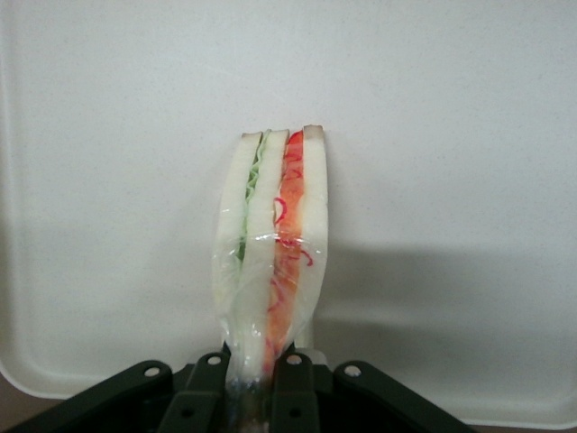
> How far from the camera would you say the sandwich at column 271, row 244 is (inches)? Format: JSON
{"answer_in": 5.2}
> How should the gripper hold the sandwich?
Gently, without squashing the soft bread.
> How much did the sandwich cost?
The photo doesn't show a price, so I can't tell what the sandwich cost.
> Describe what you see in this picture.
A black gripper is at the lower edge beside a clear-wrapped white-bread sandwich with green and orange-red fillings, over a white tray.
